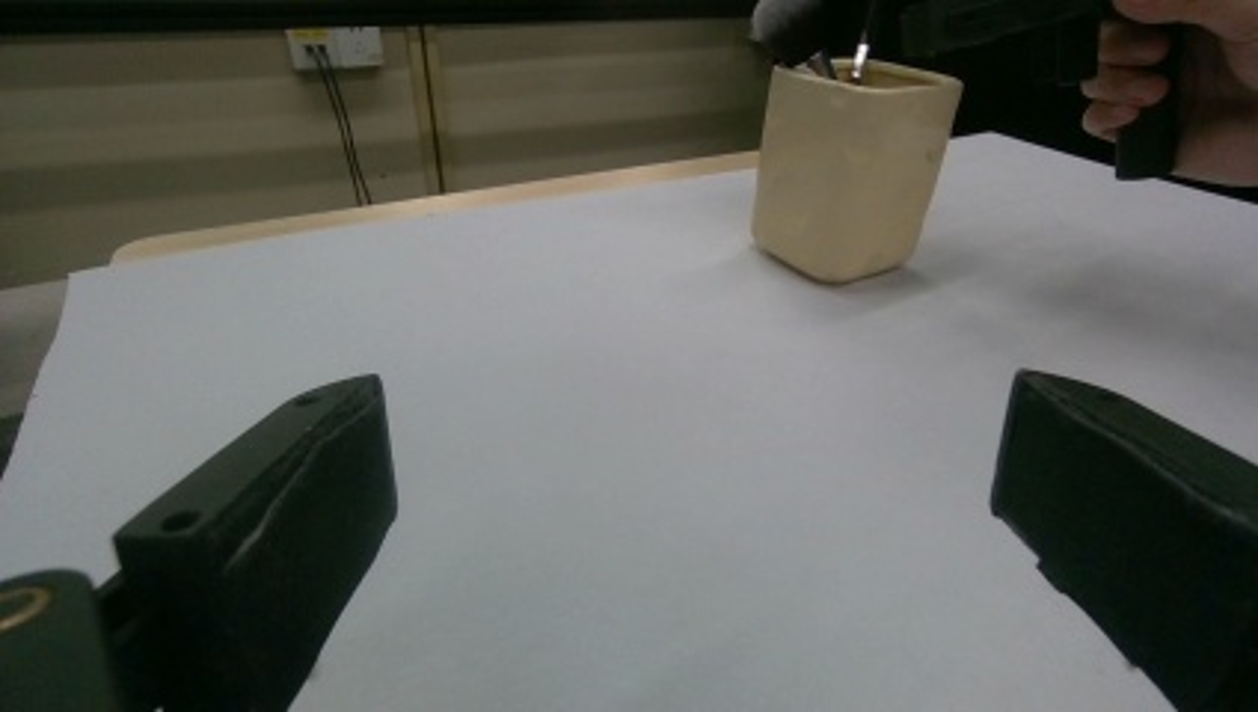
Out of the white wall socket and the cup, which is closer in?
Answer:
the cup
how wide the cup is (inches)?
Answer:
around 3.7 in
